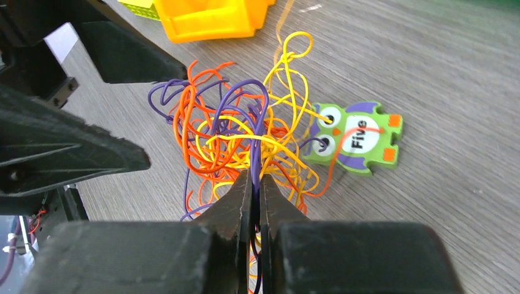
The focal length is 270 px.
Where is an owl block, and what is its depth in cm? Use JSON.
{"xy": [369, 149], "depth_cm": 19.0}
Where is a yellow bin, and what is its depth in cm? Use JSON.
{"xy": [195, 19], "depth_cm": 28.6}
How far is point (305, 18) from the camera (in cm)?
26.8
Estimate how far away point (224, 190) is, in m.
0.262
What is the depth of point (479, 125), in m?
0.177
